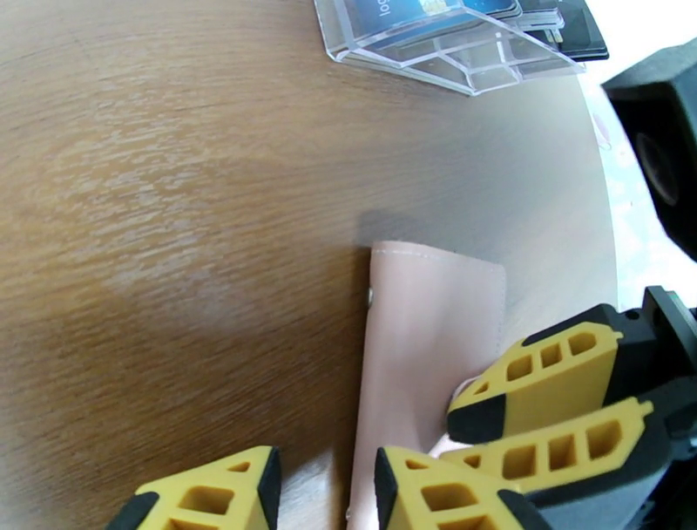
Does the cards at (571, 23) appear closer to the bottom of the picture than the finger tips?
no

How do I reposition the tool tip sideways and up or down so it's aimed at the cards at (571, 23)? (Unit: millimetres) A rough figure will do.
107 mm right / 137 mm up

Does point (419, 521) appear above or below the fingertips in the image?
below

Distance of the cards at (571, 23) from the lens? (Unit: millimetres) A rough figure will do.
105 mm

